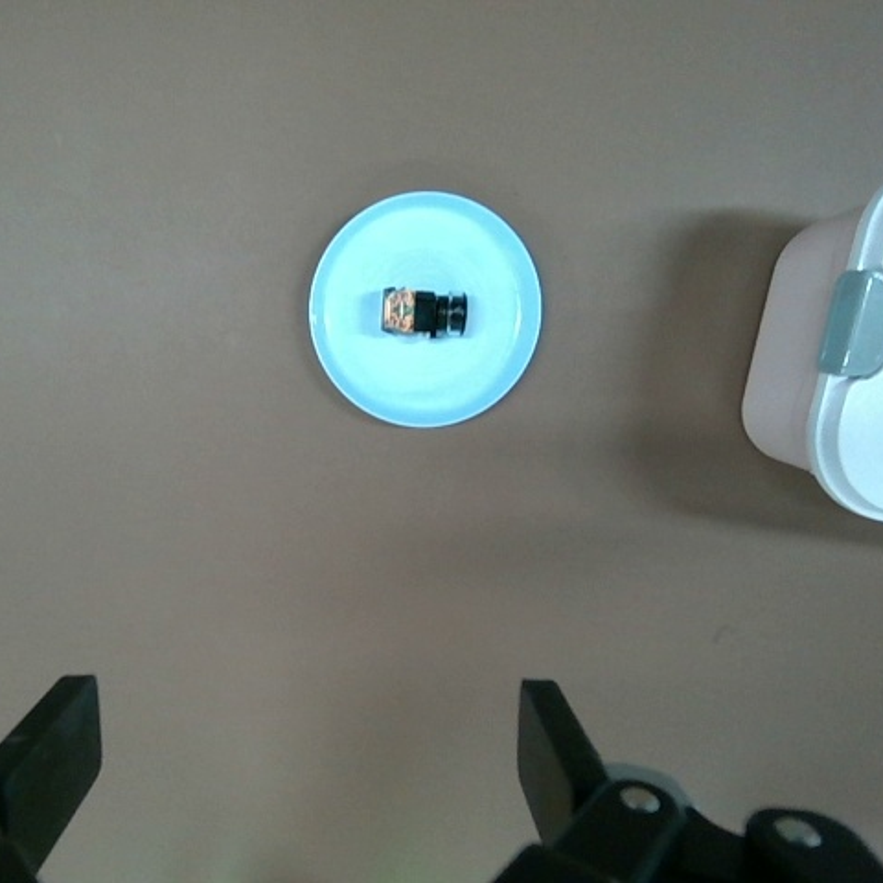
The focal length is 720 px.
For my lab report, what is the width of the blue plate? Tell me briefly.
Probably around 18.7 cm.
